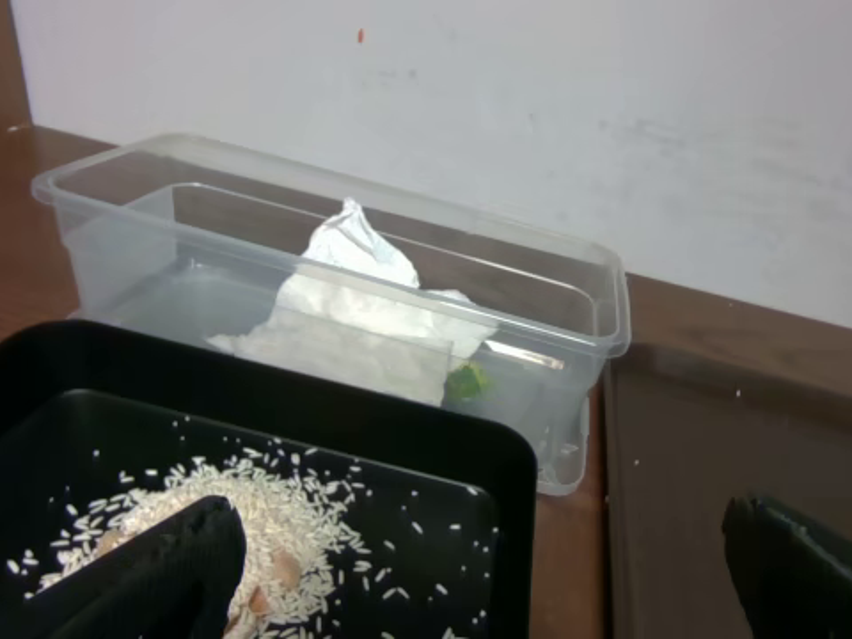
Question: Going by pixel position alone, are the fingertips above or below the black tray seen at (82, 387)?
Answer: below

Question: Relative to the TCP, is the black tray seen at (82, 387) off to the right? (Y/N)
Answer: N

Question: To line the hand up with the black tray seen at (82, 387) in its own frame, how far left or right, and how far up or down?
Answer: left by 8.7 in, down by 4.0 in

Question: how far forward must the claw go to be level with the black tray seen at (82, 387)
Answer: 7.8 in

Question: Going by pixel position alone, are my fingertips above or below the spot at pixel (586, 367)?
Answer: below

